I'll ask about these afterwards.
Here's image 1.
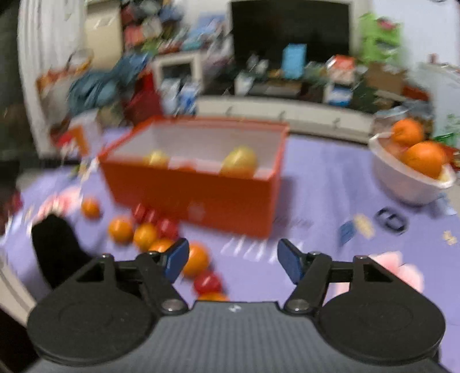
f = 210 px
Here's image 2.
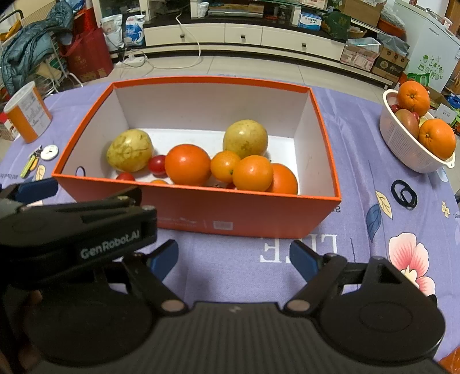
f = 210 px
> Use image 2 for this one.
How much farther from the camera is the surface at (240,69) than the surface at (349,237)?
Roughly 942 mm.
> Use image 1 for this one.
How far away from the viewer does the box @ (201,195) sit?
Maybe 261 mm.
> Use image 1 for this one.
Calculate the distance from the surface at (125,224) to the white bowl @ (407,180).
It comes to 465 mm.
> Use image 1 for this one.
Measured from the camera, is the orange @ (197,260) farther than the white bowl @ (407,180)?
No.
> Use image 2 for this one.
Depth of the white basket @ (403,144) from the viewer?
I'd say 300 mm.
